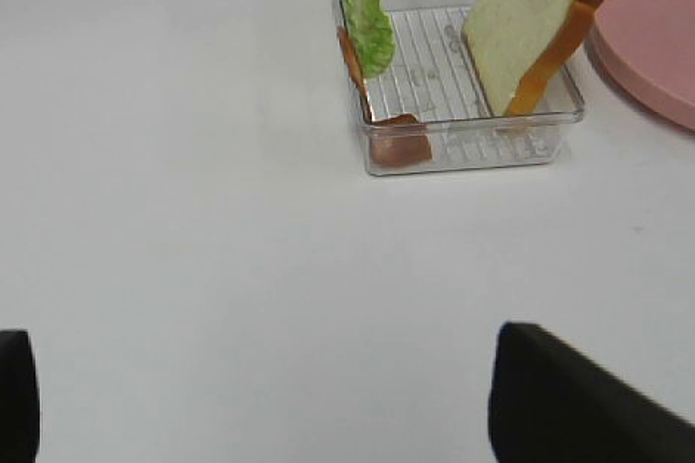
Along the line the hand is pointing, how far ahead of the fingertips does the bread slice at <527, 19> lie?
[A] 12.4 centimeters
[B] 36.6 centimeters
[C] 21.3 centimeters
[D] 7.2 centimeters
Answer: B
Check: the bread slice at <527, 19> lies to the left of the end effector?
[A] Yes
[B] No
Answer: B
